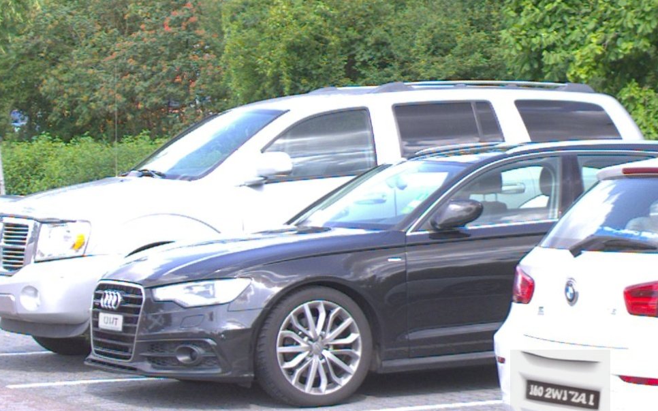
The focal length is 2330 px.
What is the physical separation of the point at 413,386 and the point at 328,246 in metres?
1.46

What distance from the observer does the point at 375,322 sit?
43.1 ft

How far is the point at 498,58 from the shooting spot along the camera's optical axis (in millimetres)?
30372

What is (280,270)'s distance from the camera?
42.6 ft

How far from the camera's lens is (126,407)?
44.5 feet

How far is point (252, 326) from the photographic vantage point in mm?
12784

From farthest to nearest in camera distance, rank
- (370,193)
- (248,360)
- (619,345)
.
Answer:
1. (370,193)
2. (248,360)
3. (619,345)

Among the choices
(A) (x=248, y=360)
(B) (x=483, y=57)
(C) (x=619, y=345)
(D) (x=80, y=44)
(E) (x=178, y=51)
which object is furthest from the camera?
(D) (x=80, y=44)

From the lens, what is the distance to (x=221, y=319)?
12824 millimetres

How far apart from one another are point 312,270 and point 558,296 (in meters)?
3.71

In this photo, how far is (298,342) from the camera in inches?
508

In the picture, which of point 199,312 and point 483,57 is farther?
point 483,57

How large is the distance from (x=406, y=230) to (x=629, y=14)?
934 centimetres

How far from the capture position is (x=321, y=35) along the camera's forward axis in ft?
103

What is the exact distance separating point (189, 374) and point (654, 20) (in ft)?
33.5

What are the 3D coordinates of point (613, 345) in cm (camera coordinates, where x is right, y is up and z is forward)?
(109, -53, 896)

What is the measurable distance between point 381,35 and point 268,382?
64.3 feet

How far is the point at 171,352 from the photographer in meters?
13.1

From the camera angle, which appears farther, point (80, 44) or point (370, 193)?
point (80, 44)

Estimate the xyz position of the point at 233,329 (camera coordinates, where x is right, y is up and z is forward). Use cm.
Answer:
(-53, -68, 1290)

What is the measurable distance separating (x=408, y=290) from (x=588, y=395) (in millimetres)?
4264

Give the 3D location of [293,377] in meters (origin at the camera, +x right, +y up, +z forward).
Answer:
(-0.19, -0.94, 12.91)
